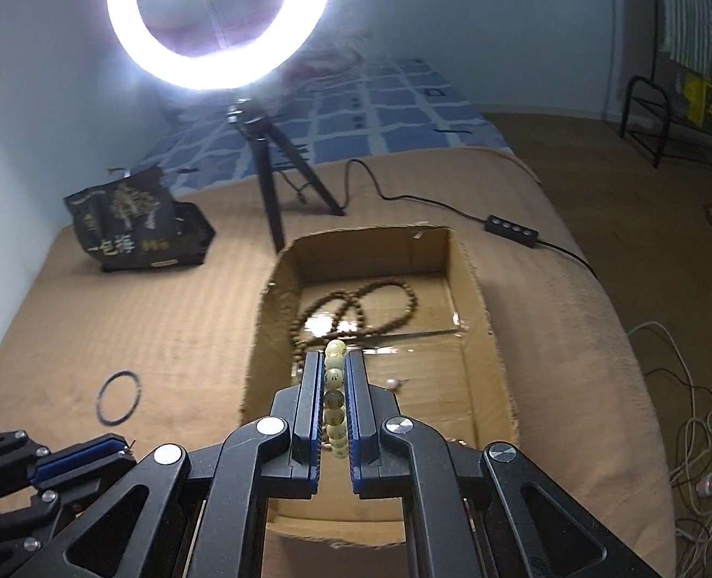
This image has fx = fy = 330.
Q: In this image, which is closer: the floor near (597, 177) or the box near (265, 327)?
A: The box
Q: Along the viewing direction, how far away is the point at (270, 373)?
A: 25.4 cm
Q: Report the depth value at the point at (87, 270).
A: 45.5 cm
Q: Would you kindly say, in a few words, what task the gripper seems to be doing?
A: Moving a pale beaded bracelet
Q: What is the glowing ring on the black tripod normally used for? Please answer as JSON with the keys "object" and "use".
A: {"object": "ring light", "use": "lighting a scene for photos or video"}
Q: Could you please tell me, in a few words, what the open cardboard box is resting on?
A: A tan cloth-covered surface
